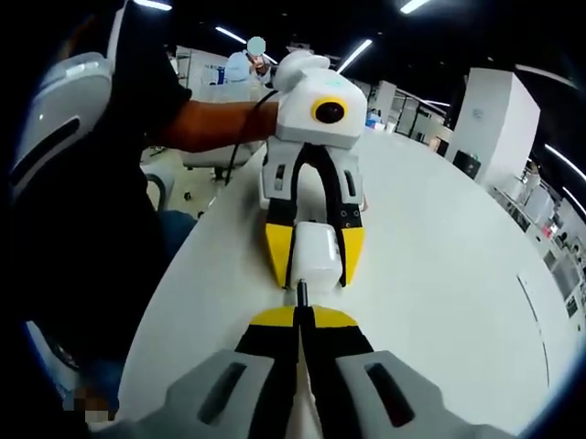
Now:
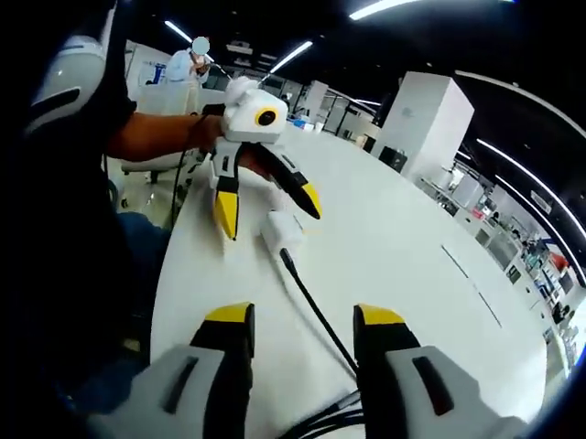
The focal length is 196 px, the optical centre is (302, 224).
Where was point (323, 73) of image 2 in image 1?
[389, 73]
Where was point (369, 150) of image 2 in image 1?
[443, 154]
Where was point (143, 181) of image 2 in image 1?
[208, 177]
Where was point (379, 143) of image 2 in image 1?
[452, 146]
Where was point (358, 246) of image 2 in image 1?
[422, 278]
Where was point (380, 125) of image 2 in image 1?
[452, 128]
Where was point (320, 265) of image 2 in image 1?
[362, 308]
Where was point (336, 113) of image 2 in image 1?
[407, 115]
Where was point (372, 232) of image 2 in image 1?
[442, 257]
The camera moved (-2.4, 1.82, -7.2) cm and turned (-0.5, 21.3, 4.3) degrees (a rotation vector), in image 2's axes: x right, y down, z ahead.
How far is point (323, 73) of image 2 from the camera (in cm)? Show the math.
Same point in image 1: (389, 73)
Lens distortion: too large to triangulate
Depth ~ 462.5 cm
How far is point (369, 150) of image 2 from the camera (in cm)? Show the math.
Same point in image 1: (443, 154)
Lens distortion: too large to triangulate
Depth ~ 328.8 cm
